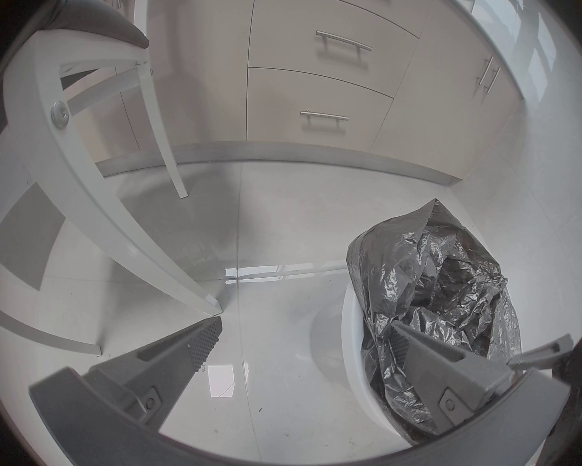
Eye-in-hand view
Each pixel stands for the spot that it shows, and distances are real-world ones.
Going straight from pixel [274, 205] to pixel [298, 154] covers 27 cm.
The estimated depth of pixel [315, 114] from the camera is 44 cm.
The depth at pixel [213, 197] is 49 cm.
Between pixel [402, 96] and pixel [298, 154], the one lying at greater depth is pixel [298, 154].
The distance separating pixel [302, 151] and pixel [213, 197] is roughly 37 cm.
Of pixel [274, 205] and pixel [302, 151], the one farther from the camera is pixel [302, 151].
